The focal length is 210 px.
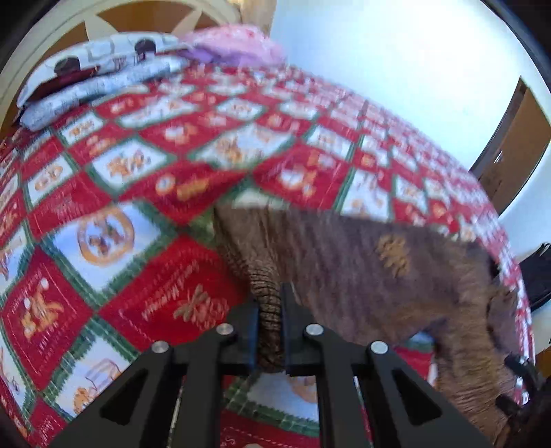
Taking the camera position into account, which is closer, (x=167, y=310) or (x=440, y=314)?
(x=167, y=310)

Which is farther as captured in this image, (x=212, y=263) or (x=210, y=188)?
(x=210, y=188)

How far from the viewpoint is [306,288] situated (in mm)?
153

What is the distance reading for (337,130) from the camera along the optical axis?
1.279 feet

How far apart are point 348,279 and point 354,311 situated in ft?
0.10

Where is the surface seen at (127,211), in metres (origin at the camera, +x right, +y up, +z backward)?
(-0.114, 0.020, -0.142)

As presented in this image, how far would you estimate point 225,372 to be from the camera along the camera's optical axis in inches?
2.41

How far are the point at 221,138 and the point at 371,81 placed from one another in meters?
2.07

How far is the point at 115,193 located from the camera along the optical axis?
16.5 centimetres

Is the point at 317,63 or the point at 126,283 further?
the point at 317,63

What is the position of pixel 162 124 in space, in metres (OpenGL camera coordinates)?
(-0.164, 0.170, -0.261)

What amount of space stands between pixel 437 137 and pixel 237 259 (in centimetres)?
243.0

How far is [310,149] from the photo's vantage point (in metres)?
0.30

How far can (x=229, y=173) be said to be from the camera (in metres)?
0.21

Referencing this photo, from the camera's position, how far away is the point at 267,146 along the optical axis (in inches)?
10.78

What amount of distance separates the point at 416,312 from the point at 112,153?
0.39 metres

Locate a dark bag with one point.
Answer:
(537,276)

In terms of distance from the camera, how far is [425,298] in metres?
0.18

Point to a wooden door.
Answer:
[513, 138]
